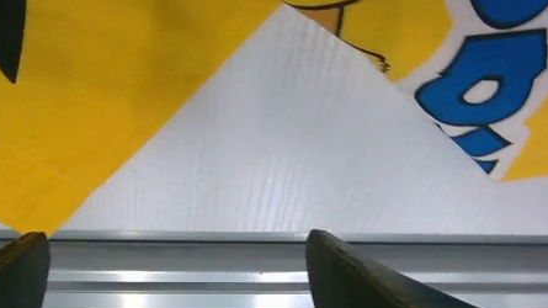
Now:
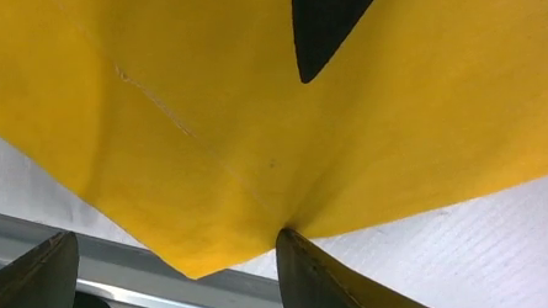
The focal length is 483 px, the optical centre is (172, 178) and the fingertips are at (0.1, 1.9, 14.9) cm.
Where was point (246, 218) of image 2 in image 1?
[47, 182]
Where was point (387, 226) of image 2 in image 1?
[130, 163]
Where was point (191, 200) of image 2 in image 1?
[7, 177]
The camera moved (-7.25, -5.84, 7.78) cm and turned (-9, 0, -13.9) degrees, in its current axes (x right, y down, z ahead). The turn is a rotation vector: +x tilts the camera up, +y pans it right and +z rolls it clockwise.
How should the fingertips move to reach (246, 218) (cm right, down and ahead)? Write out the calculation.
Same point in image 1: (47, 182)
Lens distortion: small
With the camera's turn undone = (47, 182) rotated by (9, 0, 13.9) degrees = (57, 75)
Disparity in x = 57 - 246 = -189 px
Pixels from centre = 57 - 172 = -115 px
Depth = (focal length * move right - pixels from centre * move ahead) / disparity = (483 * (-7.25) - (-115) * 7.78) / (-189) = (-3501.75 - (-894.7)) / (-189) = -2607.05 / (-189) = 13.8 cm
Right of the camera = (x - centre x) * depth / focal length = (246 - 172) * 13.8 / 483 = 2.1 cm
Down from the camera = (y - centre y) * depth / focal length = (218 - 178) * 13.8 / 483 = 1.1 cm
Offset = (right, down, depth) - fingertips = (2.1, 1.1, 13.8) - (0.1, 1.9, 14.9) = (2.0, -0.8, -1.1) cm
If I closed now, would that point be between the fingertips? maybe
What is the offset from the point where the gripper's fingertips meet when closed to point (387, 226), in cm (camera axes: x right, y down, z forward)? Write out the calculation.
Same point in image 1: (130, 163)
Lens distortion: small
With the camera's turn undone = (130, 163) rotated by (9, 0, 13.9) degrees = (143, 77)
Disparity in x = 143 - 387 = -244 px
Pixels from centre = 143 - 172 = -29 px
Depth = (focal length * move right - pixels from centre * move ahead) / disparity = (483 * (-7.25) - (-29) * 7.78) / (-244) = (-3501.75 - (-225.62)) / (-244) = -3276.13 / (-244) = 13.4 cm
Right of the camera = (x - centre x) * depth / focal length = (387 - 172) * 13.4 / 483 = 6.0 cm
Down from the camera = (y - centre y) * depth / focal length = (226 - 178) * 13.4 / 483 = 1.3 cm
Offset = (right, down, depth) - fingertips = (6.0, 1.3, 13.4) - (0.1, 1.9, 14.9) = (5.9, -0.6, -1.5) cm
If I closed now, would that point be between the fingertips? no
